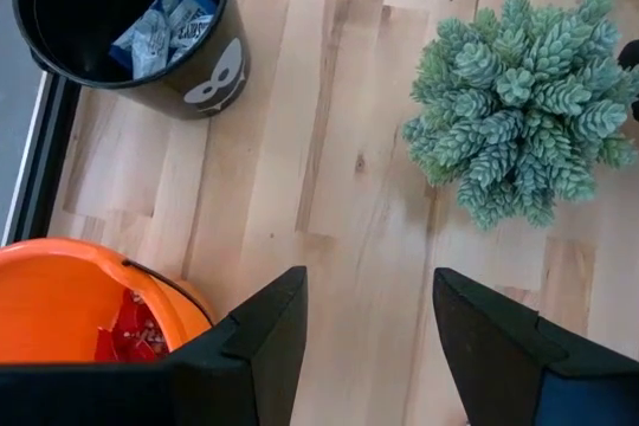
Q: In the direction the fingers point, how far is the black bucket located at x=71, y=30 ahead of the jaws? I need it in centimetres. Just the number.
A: 22.0
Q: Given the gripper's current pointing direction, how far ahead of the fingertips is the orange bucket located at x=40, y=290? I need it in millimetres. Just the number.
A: 126
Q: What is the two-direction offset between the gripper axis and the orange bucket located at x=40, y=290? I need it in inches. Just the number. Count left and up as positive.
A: (8.3, -3.1)
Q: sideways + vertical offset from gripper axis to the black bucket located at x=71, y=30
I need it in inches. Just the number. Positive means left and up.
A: (8.3, 3.6)
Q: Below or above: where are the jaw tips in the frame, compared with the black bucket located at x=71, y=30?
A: below
